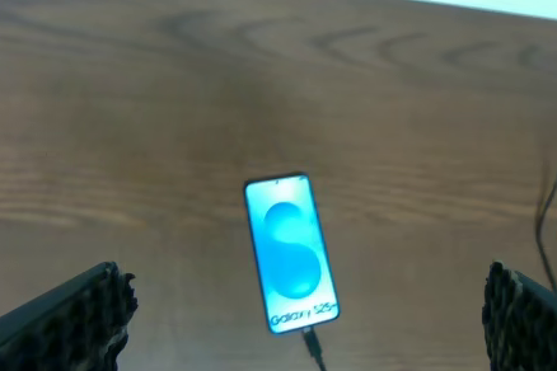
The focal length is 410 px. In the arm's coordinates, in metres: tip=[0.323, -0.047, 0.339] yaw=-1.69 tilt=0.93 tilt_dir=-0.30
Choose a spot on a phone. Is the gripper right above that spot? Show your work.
Phone: at (296, 280)
Where the gripper would land: (223, 329)
Gap right in the picture ≈ 0.069 m
Gap up in the picture ≈ 0.049 m
Picture right, in the arm's axes = (cos(yaw), sin(yaw)) = (cos(-1.69), sin(-1.69)) = (-0.119, -0.993)
Picture up, in the arm's axes = (-sin(yaw), cos(yaw)) = (0.993, -0.119)
Move = gap right × picture right + gap up × picture up = 0.069 × (-0.119, -0.993) + 0.049 × (0.993, -0.119) = (0.040, -0.074) m
Goal = tip + move = (0.323, -0.047) + (0.040, -0.074) = (0.363, -0.121) m
Distance to move = √(0.040² + (-0.074)²) = 0.084 m
Lined up (within 0.02 m)? 0.084 ≥ 0.02, so no
